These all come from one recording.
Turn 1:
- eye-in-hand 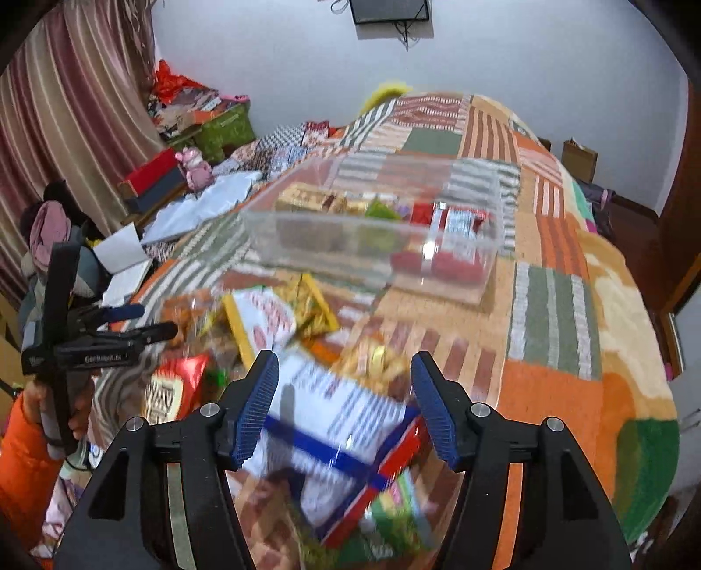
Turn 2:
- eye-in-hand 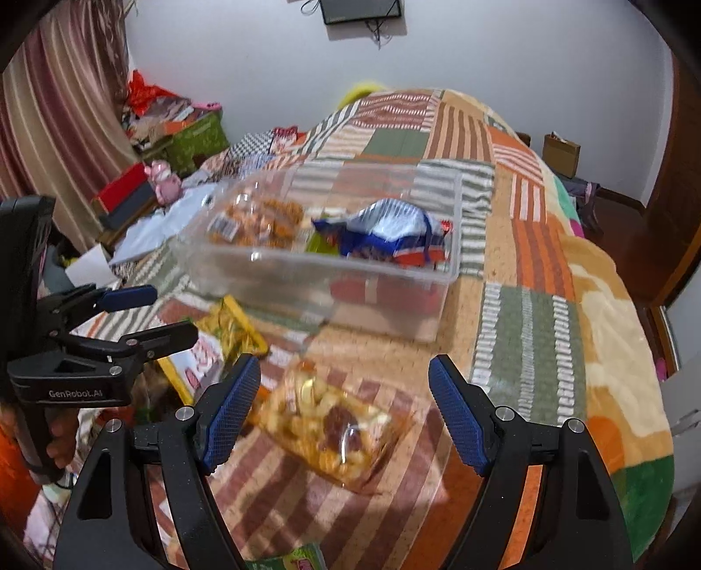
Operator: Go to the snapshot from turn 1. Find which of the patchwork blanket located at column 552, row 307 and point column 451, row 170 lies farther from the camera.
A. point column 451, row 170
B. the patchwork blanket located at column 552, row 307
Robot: A
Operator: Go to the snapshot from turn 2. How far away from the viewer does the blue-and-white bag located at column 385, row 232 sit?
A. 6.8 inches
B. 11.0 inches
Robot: A
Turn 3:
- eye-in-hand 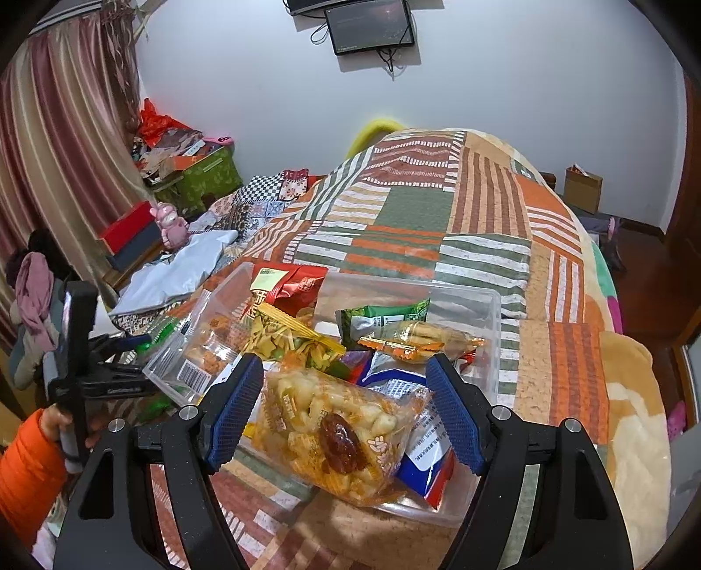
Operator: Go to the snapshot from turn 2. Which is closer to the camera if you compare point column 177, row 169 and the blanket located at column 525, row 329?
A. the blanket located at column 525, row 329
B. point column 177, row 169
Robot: A
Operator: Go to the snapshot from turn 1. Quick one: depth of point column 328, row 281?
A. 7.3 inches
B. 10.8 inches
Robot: B
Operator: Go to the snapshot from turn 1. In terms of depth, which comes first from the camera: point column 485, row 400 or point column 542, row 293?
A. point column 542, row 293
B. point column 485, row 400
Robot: B
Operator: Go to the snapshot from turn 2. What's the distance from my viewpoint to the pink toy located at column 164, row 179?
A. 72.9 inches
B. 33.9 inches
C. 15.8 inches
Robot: B
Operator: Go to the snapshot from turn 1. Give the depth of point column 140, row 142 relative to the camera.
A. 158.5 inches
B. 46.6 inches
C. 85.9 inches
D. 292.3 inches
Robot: B
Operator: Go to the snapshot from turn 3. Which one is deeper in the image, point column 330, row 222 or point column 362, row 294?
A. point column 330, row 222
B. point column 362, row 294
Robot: A
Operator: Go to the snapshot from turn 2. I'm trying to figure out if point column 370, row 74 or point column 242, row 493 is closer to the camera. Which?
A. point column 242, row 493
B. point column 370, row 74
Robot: A
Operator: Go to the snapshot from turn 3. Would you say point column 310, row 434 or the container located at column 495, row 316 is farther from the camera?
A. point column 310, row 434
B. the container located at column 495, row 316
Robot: B
